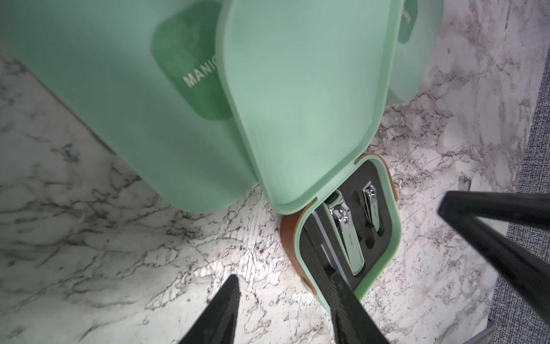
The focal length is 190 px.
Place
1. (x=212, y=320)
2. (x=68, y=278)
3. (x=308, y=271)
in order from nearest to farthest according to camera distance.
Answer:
(x=212, y=320) → (x=68, y=278) → (x=308, y=271)

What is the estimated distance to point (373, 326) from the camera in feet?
0.211

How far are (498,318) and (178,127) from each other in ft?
2.699

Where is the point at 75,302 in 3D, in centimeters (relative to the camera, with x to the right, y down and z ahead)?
(-9.6, 5.6, 8.9)

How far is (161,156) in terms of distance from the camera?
7.7 cm

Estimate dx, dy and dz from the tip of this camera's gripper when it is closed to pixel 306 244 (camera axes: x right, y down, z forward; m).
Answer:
(0.019, -0.004, 0.041)

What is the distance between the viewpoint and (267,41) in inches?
2.49

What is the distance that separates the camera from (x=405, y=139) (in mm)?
204

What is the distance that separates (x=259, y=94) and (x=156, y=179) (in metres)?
0.052

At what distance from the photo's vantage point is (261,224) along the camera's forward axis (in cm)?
13.3

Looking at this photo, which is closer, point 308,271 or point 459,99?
point 308,271

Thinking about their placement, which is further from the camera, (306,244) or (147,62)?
(306,244)

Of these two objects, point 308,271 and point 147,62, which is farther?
point 308,271

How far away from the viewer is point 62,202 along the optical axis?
8.4 cm

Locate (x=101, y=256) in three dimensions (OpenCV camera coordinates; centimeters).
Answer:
(-8.6, 3.7, 9.2)

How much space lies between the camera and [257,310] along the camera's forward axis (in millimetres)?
139

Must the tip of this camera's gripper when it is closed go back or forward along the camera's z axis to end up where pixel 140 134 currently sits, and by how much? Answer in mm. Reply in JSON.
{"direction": "back", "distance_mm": 22}

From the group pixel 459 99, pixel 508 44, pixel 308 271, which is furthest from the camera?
pixel 508 44

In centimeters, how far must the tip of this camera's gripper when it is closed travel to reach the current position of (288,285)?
6.3

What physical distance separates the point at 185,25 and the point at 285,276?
0.502 ft

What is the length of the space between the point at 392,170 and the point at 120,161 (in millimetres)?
221

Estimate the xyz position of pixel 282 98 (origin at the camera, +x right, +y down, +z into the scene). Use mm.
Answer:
(1, -30, 80)

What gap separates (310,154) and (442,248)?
0.303m

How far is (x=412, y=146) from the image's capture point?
0.213 metres

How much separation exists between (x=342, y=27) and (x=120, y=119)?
0.314 ft

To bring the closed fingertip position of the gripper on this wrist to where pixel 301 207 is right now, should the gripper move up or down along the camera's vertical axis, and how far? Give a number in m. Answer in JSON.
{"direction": "up", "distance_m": 0.032}

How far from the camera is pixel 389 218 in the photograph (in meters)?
0.183
